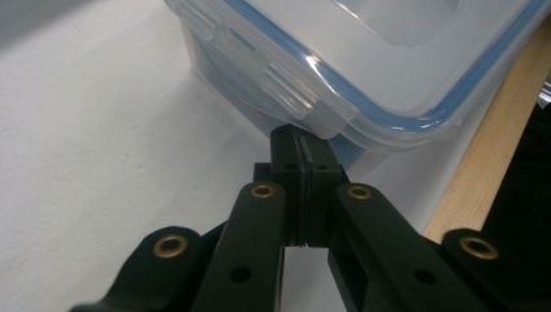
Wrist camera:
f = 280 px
[request] So how far away from us is the surface at [417, 206] in this picture?
[reply] ~0.139 metres
[request] Is the gap between the camera and the surface at [165, 217] smaller than 0.055 metres? Return a boolean.
[reply] false
[request] How far is the surface at [178, 141] from where the picture was taken?
[reply] ~0.139 metres
